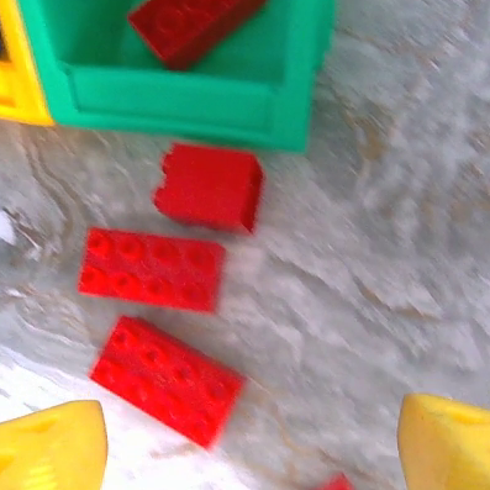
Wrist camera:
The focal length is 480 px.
Q1. Does the end effector need a leftward or rightward shift to align with the short red block?
A1. left

Q2. How far ahead of the fingertips is the short red block, measured along the gripper's pointing direction (inches)? No need to be exact.
A2. 5

